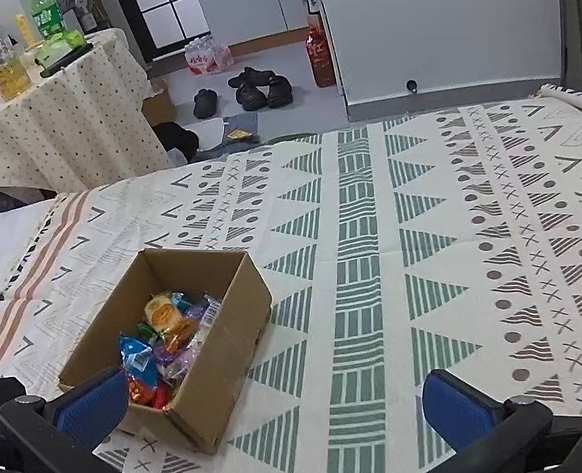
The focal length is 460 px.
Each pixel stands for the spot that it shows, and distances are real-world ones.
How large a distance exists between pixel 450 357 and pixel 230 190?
0.478 m

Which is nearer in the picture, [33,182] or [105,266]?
[105,266]

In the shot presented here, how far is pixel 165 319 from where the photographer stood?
0.465 m

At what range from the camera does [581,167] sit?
548mm

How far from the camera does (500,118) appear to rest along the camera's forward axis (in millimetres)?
694

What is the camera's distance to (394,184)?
0.650 metres

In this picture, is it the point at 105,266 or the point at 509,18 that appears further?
the point at 509,18

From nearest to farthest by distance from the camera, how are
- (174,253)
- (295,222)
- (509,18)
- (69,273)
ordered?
(174,253), (295,222), (69,273), (509,18)

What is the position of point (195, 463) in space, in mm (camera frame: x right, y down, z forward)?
(-92, 218, 397)

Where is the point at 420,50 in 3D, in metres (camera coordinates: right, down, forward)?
(0.489, -0.699, 1.577)

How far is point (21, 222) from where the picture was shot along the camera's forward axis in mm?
914

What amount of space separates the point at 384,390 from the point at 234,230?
359 millimetres

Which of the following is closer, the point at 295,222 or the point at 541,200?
the point at 541,200

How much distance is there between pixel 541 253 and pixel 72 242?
770mm

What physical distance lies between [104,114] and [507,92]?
1.434 metres

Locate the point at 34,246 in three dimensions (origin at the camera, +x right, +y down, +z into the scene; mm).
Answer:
(-517, 16, 822)

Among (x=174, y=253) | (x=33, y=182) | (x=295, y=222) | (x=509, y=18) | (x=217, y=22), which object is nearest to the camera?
(x=174, y=253)

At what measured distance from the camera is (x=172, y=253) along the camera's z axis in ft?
1.676

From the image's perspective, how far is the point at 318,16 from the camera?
1.867 m

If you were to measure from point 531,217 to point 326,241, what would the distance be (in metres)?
0.270

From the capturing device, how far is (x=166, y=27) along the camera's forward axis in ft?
10.260

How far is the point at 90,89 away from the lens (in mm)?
976

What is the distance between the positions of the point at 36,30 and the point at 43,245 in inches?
29.66
